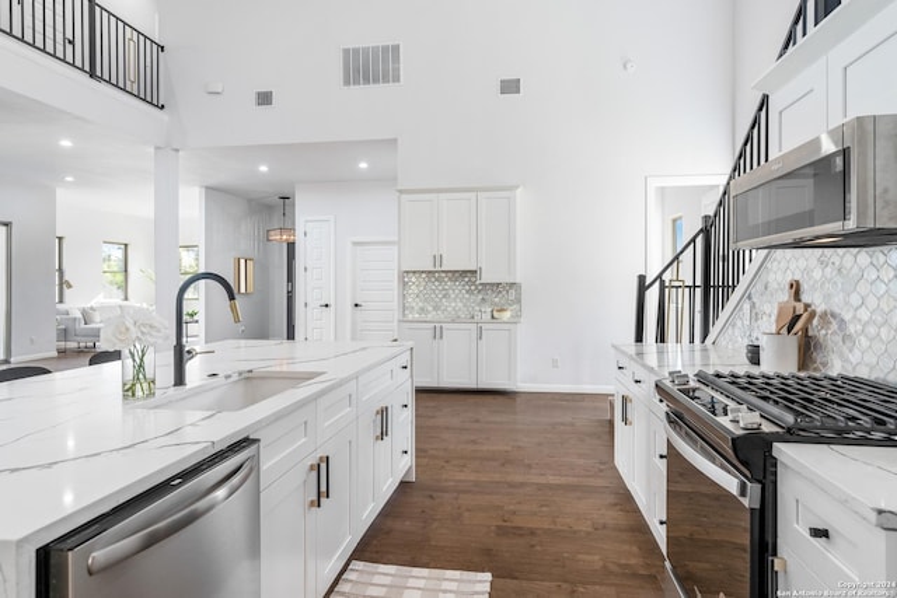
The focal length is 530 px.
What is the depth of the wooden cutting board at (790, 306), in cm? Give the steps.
Edge pixels: (800, 280), (775, 332)
True span: about 26.1 cm
Span in pixels = sqrt((800 - 775)^2 + (332 - 280)^2) = 58 px
Distance from the camera = focal length * true span / span in pixels = 530 * 26.1 / 58 = 238.5 cm
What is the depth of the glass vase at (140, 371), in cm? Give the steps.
Edge pixels: (138, 344), (138, 399)
True span: about 16.7 cm
Span in pixels = 399 - 344 = 55 px
Distance from the camera = focal length * true span / span in pixels = 530 * 16.7 / 55 = 160.9 cm
